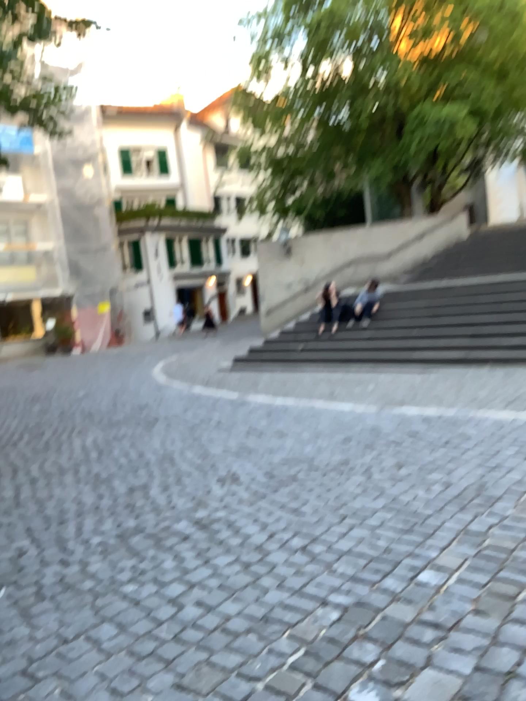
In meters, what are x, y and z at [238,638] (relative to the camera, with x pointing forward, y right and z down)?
(2.40, -0.10, 1.20)

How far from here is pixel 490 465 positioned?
4.28m

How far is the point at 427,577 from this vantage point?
273 cm

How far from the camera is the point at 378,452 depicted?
4.91 meters

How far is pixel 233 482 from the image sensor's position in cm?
448

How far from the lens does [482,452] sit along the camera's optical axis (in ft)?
15.2

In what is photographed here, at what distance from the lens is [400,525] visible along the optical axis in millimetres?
3334

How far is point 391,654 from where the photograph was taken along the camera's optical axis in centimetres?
218

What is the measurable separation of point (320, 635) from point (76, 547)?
5.98 feet

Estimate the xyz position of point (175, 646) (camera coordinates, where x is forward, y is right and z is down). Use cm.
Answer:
(239, -35, 124)

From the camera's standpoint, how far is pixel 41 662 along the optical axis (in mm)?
2389

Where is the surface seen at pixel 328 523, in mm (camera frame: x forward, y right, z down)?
(3465, 395, 1063)

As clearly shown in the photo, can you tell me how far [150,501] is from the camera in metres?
4.26

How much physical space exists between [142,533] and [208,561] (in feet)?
2.25

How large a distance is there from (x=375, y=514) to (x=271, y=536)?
655 millimetres

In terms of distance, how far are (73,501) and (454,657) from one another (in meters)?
3.17
